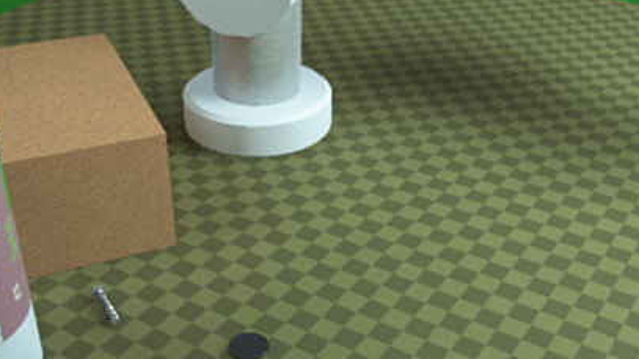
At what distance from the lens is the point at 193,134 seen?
2.335 ft

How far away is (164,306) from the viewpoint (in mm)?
539

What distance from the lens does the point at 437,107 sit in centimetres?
78.1

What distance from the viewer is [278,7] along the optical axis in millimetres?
634

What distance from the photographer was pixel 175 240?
0.59m
